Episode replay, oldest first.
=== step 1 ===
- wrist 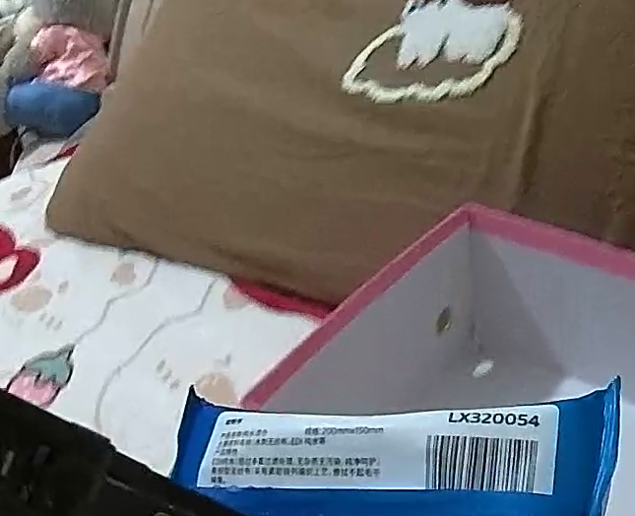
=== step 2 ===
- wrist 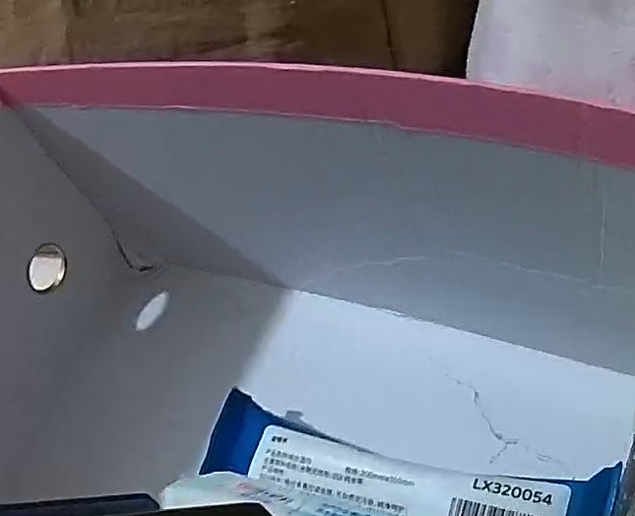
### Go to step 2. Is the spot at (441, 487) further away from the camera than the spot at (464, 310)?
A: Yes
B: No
B

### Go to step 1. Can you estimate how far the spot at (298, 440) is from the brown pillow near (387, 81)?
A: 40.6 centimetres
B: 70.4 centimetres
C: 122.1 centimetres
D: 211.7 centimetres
A

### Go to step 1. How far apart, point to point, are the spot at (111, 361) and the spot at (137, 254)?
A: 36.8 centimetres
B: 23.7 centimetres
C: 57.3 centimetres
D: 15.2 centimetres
D

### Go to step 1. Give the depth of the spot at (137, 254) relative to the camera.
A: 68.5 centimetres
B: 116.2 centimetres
A

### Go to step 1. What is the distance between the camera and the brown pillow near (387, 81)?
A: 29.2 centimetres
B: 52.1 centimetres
B

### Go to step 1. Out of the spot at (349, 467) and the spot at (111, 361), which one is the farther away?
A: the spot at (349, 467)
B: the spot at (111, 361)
B

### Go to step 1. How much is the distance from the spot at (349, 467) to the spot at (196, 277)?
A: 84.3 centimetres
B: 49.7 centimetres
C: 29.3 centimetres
B

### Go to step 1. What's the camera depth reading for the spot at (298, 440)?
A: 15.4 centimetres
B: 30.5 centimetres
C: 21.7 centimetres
A

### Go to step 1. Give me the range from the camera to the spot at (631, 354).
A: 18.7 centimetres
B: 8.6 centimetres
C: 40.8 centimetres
C

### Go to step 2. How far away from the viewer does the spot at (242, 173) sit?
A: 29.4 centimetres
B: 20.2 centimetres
B

